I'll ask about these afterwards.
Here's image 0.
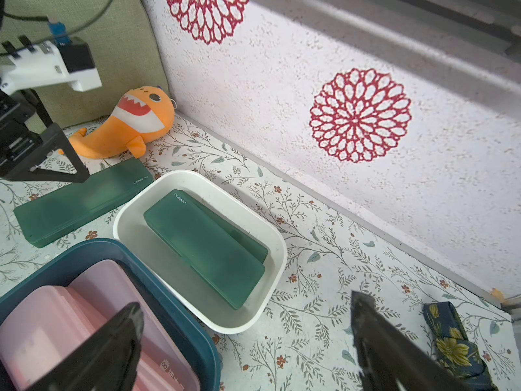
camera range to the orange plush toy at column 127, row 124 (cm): 41.4
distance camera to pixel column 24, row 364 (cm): 21.3
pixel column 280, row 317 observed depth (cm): 34.8
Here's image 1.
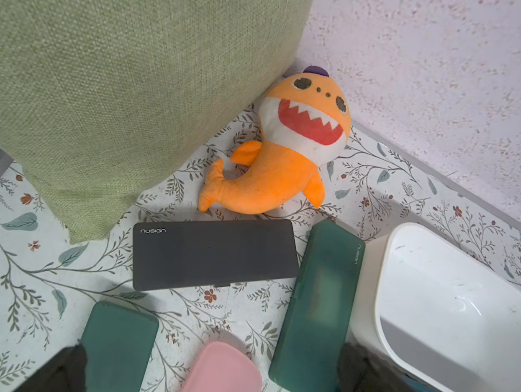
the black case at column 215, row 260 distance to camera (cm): 30.9
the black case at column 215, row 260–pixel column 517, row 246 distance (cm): 52.8
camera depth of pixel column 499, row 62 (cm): 39.9
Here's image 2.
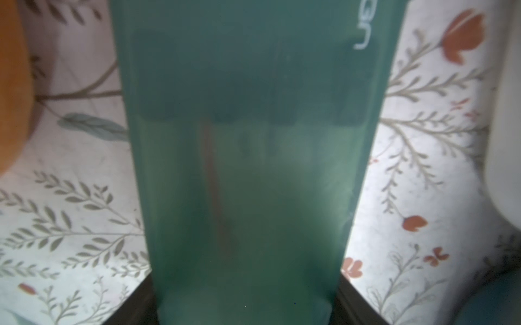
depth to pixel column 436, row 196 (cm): 8.4
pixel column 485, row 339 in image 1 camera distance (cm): 44.0
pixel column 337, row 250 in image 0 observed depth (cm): 44.3
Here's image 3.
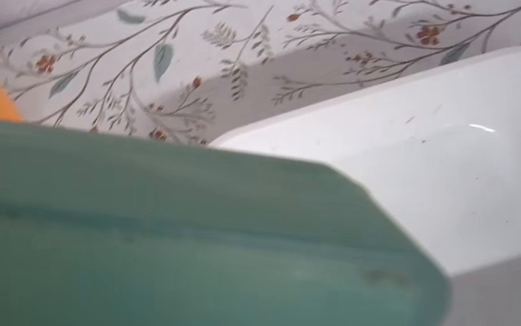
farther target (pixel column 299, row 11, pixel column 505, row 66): pixel column 299, row 11
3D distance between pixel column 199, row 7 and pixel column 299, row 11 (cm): 7.4
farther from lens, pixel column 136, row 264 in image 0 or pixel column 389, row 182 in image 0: pixel column 389, row 182 in image 0
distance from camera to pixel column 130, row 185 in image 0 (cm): 39.4
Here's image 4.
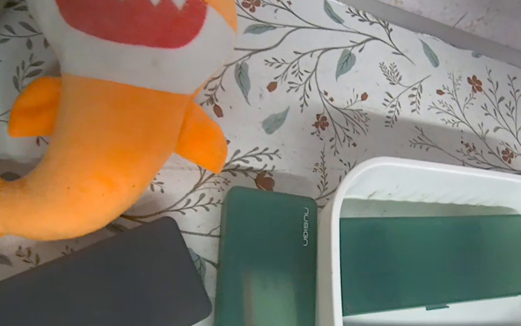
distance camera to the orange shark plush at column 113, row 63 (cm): 24.6
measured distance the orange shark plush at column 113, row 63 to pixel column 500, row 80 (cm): 36.9
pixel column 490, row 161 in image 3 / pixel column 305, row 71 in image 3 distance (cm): 12.5
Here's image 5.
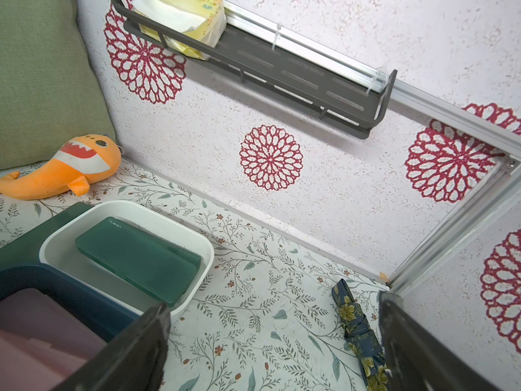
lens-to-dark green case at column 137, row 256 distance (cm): 40.4
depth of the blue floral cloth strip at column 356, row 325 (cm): 42.8
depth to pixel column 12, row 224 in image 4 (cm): 25.5
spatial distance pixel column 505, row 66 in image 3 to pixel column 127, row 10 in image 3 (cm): 24.1
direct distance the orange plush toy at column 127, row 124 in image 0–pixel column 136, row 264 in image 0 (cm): 27.5
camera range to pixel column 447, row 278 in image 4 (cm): 32.3
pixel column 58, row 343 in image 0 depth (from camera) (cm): 22.4
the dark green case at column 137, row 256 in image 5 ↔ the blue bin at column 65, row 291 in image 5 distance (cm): 9.7
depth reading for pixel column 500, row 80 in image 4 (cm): 42.8
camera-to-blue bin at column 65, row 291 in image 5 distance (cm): 34.8
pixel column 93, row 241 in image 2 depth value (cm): 9.2
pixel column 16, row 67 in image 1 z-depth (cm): 12.1
